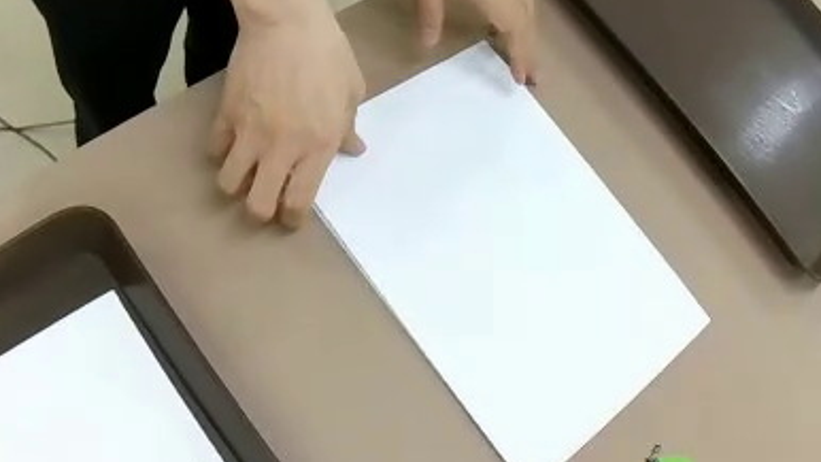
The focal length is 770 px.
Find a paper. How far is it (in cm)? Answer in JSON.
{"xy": [492, 241], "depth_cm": 56.4}
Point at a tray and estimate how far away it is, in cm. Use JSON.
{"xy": [692, 1], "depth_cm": 70.5}
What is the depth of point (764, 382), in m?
0.58
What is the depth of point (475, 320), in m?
0.54
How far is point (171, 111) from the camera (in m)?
0.55
